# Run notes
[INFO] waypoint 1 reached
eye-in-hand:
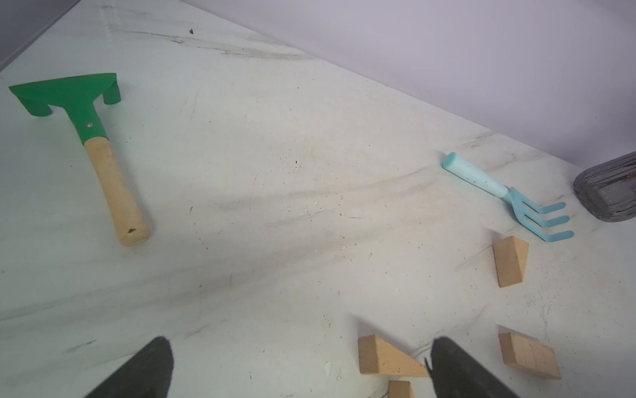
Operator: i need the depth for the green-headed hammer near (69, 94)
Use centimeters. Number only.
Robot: 21.2
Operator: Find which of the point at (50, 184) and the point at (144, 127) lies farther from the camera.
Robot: point at (144, 127)
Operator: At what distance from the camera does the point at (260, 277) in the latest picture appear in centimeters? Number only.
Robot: 23.5
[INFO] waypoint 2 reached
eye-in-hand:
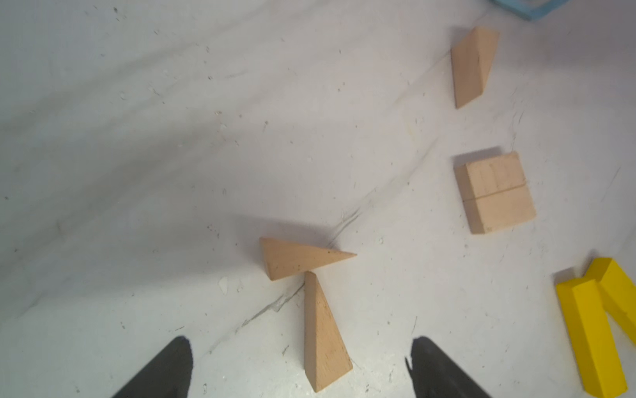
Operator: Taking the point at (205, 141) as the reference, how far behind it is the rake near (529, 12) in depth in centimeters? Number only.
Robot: 10.8
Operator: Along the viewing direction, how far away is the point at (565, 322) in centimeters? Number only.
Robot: 25.1
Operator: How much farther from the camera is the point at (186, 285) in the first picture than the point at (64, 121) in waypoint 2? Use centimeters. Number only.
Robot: 4.3
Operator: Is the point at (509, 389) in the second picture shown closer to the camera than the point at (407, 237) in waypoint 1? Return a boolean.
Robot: true
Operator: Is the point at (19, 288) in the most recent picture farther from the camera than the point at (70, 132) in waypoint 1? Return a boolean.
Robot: false
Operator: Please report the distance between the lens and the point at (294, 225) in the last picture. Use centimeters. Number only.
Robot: 19.9
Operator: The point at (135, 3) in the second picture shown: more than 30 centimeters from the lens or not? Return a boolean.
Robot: false
